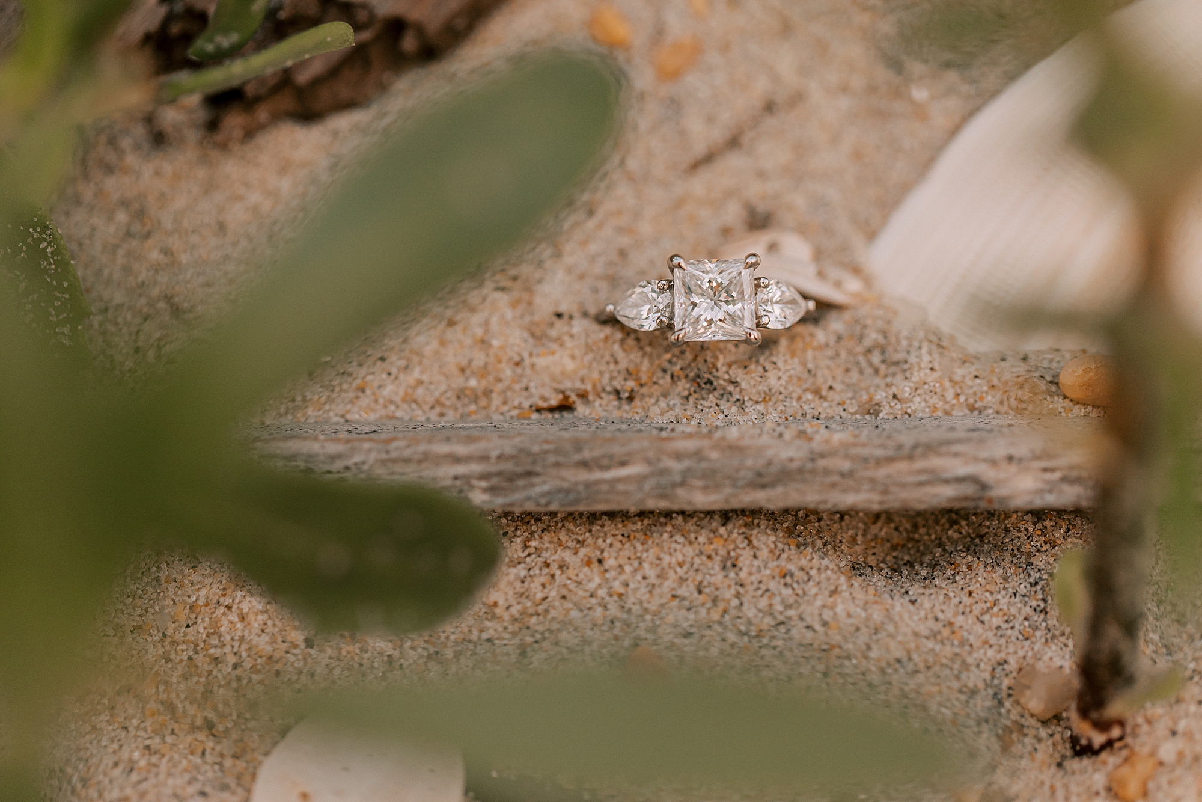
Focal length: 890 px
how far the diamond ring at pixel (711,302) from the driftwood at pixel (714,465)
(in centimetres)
about 1.4 cm

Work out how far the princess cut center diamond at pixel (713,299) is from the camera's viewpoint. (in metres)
about 0.067 m

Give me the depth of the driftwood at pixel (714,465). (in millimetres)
about 60 mm

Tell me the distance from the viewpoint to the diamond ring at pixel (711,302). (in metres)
about 0.067 m

